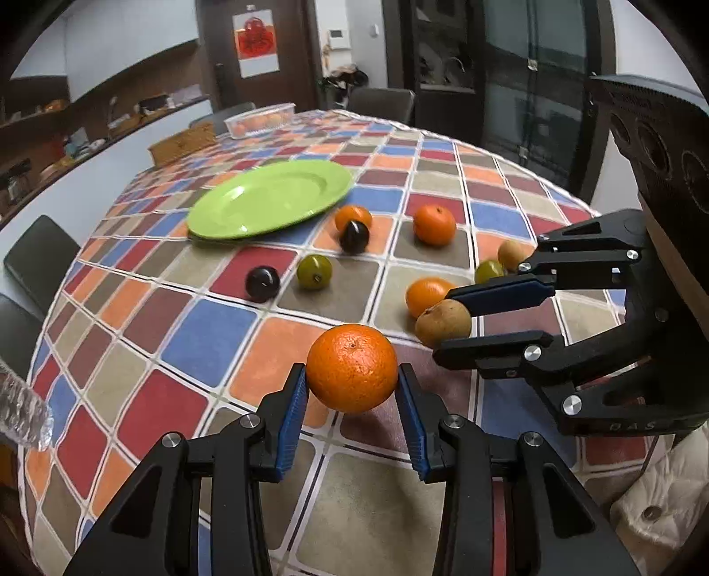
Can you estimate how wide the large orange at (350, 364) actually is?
3.9 centimeters
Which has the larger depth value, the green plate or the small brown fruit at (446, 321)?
the green plate
